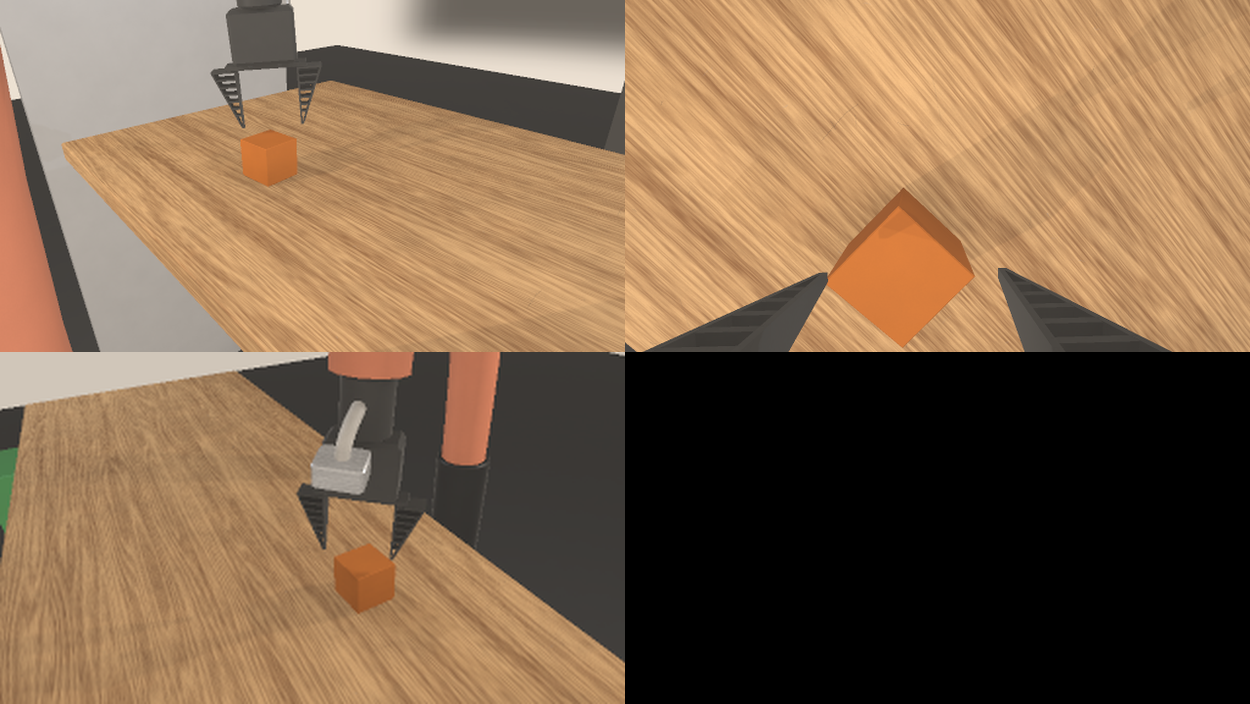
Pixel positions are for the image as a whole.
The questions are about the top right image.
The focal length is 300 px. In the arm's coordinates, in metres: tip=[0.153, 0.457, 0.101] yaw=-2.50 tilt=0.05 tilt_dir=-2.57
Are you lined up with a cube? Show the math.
Cube: at (901, 269)
Where the gripper would land: (913, 260)
Error right in the picture ≈ -0.006 m
Error up in the picture ≈ -0.004 m
Picture right, in the arm's axes = (cos(yaw), sin(yaw)) = (cos(-2.50), sin(-2.50)) = (-0.801, -0.598)
Picture up, in the arm's axes = (-sin(yaw), cos(yaw)) = (0.598, -0.801)
Move = error right · picture right + error up · picture up = -0.006 · (-0.801, -0.598) + (-0.004) · (0.598, -0.801) = (0.002, 0.007) m
Target = tip + move = (0.153, 0.457) + (0.002, 0.007) = (0.155, 0.464) m
Distance to move = √(0.002² + 0.007²) = 0.007 m
Lined up (within 0.02 m)? 0.007 < 0.02, so yes
